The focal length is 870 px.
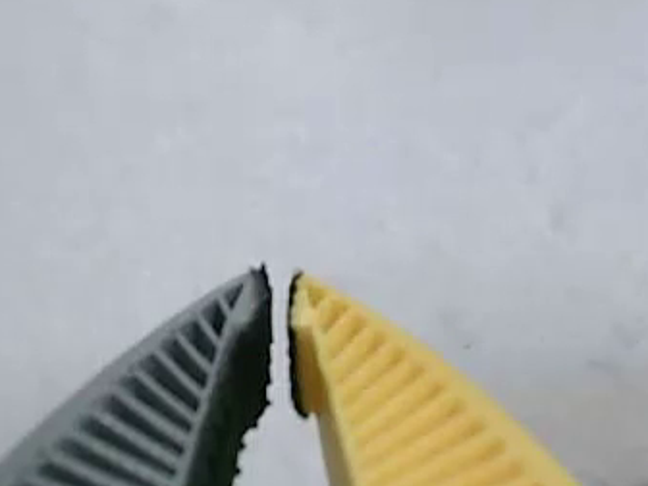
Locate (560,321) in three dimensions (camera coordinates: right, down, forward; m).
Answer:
(0.066, 0.022, 0.247)

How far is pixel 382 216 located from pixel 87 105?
0.471ft

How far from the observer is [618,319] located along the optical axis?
0.244 m

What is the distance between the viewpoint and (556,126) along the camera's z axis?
0.291m

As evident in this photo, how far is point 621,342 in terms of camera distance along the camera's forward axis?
239 mm

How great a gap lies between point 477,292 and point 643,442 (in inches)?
2.41

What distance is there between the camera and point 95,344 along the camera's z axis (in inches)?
10.93

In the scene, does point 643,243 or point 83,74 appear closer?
point 643,243

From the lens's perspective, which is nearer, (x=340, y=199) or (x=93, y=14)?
(x=340, y=199)

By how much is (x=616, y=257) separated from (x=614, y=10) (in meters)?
0.114

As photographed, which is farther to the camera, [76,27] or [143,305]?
[76,27]

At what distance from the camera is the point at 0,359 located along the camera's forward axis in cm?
28.2

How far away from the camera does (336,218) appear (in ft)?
0.945

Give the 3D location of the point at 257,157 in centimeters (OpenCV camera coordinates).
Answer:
(-2.4, -3.1, 31.4)

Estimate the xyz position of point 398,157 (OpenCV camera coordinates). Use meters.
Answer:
(0.026, -0.030, 0.299)

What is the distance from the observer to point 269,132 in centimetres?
32.1

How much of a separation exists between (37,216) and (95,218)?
2.4 centimetres

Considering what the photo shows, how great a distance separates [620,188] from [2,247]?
21.1 centimetres

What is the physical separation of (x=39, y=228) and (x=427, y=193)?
0.140 meters

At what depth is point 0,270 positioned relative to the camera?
306 millimetres

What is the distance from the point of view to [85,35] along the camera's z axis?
0.387 m
